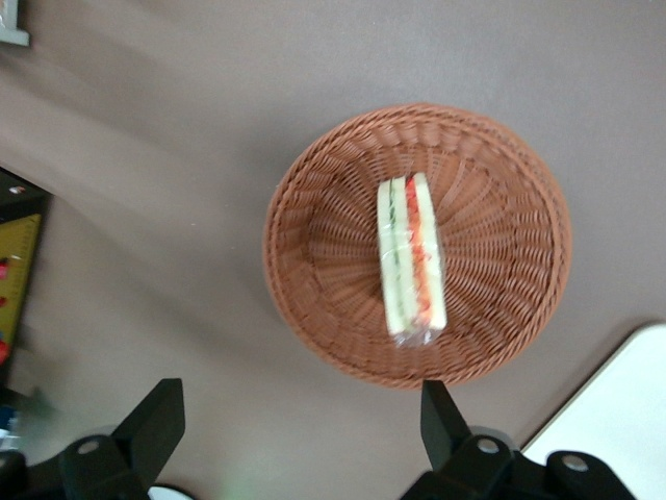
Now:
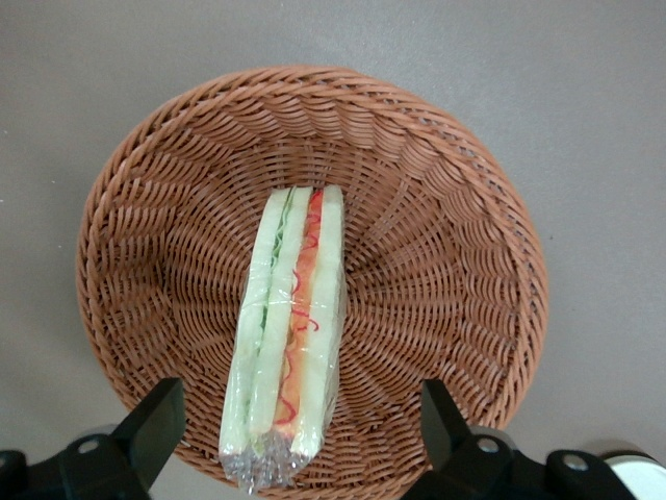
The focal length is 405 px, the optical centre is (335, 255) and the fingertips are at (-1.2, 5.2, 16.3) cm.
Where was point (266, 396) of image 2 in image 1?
[410, 299]
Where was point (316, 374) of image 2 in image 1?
[436, 283]
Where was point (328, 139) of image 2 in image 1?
[408, 144]
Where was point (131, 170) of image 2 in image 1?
[294, 187]
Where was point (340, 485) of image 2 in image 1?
[450, 371]
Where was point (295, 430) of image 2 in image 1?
[432, 313]
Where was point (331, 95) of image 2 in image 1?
[414, 120]
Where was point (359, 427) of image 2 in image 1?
[455, 335]
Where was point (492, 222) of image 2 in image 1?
[525, 177]
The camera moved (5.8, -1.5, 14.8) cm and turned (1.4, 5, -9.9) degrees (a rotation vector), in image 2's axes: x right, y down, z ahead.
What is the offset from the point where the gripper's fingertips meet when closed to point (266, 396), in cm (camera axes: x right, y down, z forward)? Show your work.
Match in image 1: (410, 299)
Lens distortion: small
With the camera's turn undone = (410, 299) rotated by (-1.4, -5, 9.9) degrees = (365, 318)
Shift in x = 365 - 266 = 99 px
Pixels from centre = 365 - 335 = 30 px
Depth = (focal length * move right - pixels from centre * move ahead) / shift = (405 * 5.8 - 30 * 14.8) / 99 = (2349 - 444) / 99 = 1905 / 99 = 19.2 cm
Right of the camera = (x - centre x) * depth / focal length = (266 - 335) * 19.2 / 405 = -3.3 cm
Down from the camera = (y - centre y) * depth / focal length = (396 - 255) * 19.2 / 405 = 6.7 cm
Offset = (right, down, depth) - fingertips = (-3.3, 6.7, 19.2) - (-1.2, 5.2, 16.3) = (-2.1, 1.5, 2.9) cm
Between the fingers? no
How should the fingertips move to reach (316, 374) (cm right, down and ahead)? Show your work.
Match in image 1: (436, 283)
Lens distortion: small
With the camera's turn undone = (436, 283) rotated by (-1.4, -5, 9.9) degrees = (393, 306)
Shift in x = 393 - 316 = 77 px
Pixels from centre = 393 - 335 = 58 px
Depth = (focal length * move right - pixels from centre * move ahead) / shift = (405 * 5.8 - 58 * 14.8) / 77 = (2349 - 858.4) / 77 = 1490.6 / 77 = 19.4 cm
Right of the camera = (x - centre x) * depth / focal length = (316 - 335) * 19.4 / 405 = -0.9 cm
Down from the camera = (y - centre y) * depth / focal length = (374 - 255) * 19.4 / 405 = 5.7 cm
Offset = (right, down, depth) - fingertips = (-0.9, 5.7, 19.4) - (-1.2, 5.2, 16.3) = (0.3, 0.5, 3.1) cm
Between the fingers? no
